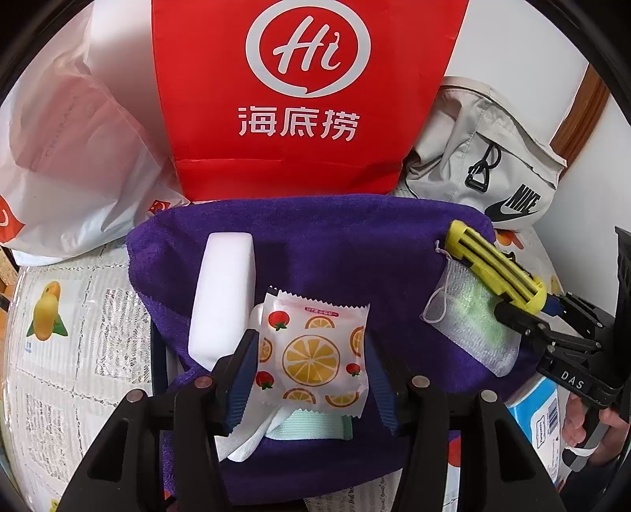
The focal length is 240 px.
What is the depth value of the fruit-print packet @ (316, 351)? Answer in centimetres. Around 11.8 centimetres
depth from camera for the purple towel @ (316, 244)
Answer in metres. Around 0.212 metres
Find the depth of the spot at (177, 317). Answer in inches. Around 5.3 inches
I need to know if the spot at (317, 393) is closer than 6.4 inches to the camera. Yes
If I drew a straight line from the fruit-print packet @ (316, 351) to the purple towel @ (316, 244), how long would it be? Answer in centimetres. Around 11.3 centimetres
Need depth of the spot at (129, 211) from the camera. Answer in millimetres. Around 167 millimetres
